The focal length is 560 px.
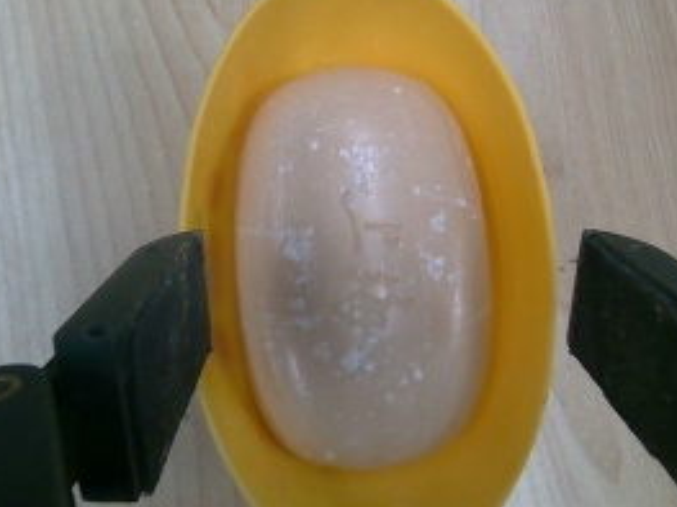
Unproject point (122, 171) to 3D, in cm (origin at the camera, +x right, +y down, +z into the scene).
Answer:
(-6.5, -2.5, 16.8)

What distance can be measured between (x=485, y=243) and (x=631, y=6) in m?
0.12

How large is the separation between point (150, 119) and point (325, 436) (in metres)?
0.12

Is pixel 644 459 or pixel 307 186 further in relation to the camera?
pixel 644 459

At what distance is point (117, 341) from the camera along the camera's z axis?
0.06 metres

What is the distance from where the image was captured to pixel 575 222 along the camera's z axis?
169 mm

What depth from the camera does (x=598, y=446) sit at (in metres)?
0.17

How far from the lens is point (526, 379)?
0.339ft

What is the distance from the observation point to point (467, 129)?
0.11 metres

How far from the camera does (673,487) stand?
0.17 metres

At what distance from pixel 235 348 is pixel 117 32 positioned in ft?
0.39

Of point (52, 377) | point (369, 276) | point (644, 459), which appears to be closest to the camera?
point (52, 377)

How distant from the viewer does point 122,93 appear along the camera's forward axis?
0.556 feet

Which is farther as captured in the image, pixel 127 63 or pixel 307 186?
pixel 127 63

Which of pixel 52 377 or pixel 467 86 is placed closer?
pixel 52 377

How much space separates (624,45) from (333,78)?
0.12 meters

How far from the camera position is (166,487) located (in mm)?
164

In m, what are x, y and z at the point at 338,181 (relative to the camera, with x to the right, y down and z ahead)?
(0.000, -0.013, 0.097)

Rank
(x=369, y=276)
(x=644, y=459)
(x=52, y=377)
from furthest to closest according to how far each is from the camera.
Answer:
1. (x=644, y=459)
2. (x=369, y=276)
3. (x=52, y=377)

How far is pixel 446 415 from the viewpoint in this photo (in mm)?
106

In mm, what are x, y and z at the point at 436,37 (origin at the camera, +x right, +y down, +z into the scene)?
(18, -40, 103)

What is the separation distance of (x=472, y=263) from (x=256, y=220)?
0.04 metres

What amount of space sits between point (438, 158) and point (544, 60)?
9.6 cm
